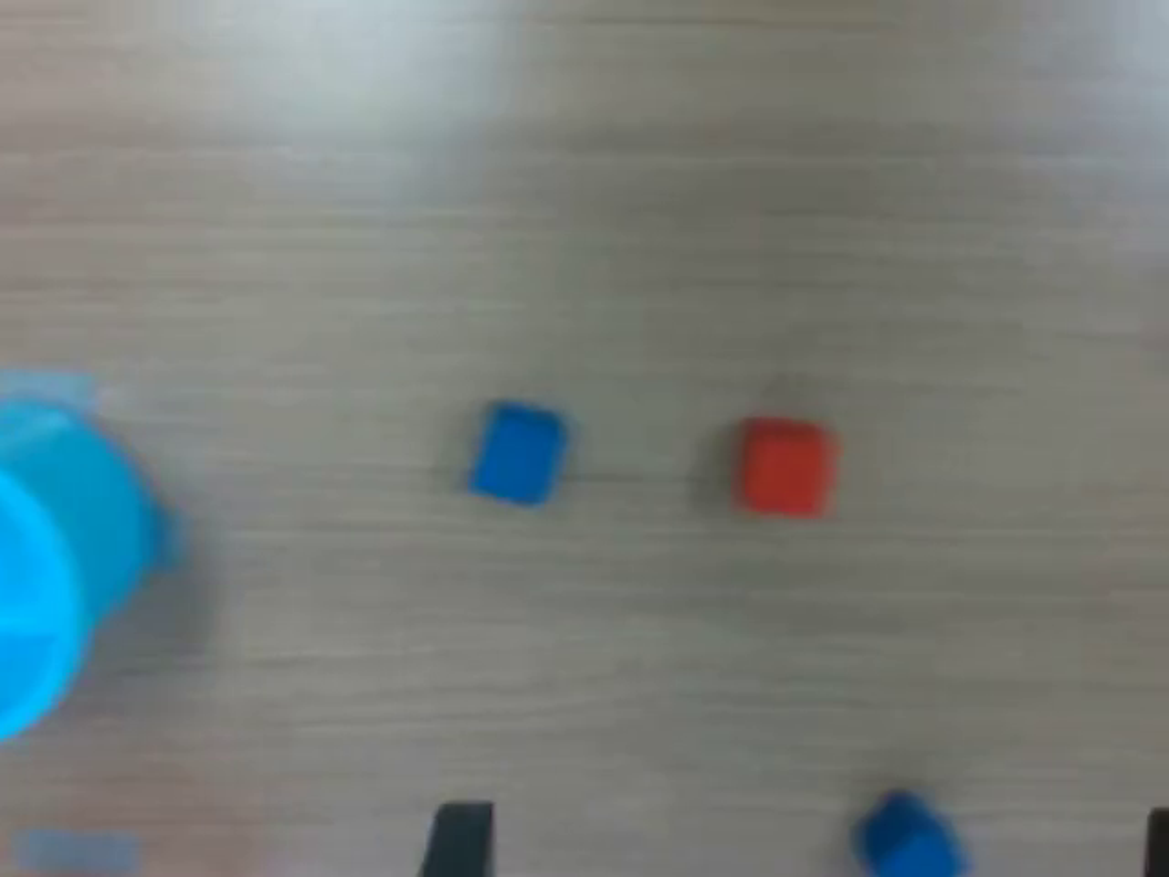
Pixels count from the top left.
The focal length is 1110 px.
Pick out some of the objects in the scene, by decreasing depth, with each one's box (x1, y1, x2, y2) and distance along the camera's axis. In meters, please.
1. blue cube: [855, 791, 966, 877]; 0.391 m
2. red cube: [742, 418, 837, 519]; 0.353 m
3. blue cube: [469, 402, 568, 506]; 0.353 m
4. blue cup: [0, 400, 163, 740]; 0.335 m

